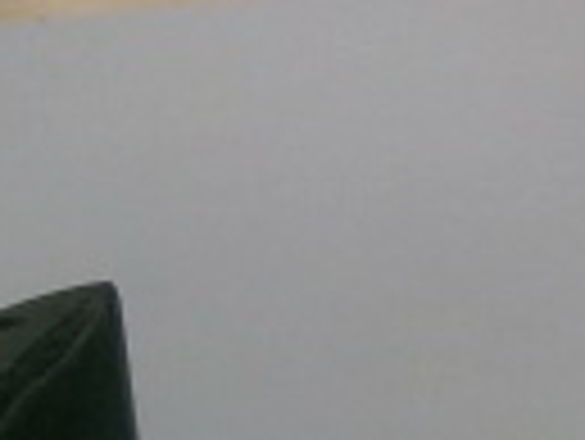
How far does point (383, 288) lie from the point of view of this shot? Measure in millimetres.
About 274 mm.
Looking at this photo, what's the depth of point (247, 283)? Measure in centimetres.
Depth: 27.8 cm.
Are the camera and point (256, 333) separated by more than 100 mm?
yes
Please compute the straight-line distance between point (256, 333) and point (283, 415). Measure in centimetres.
Roughly 3.2 cm in a straight line.
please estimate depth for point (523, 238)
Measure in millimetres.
291 mm.
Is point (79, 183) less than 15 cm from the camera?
no
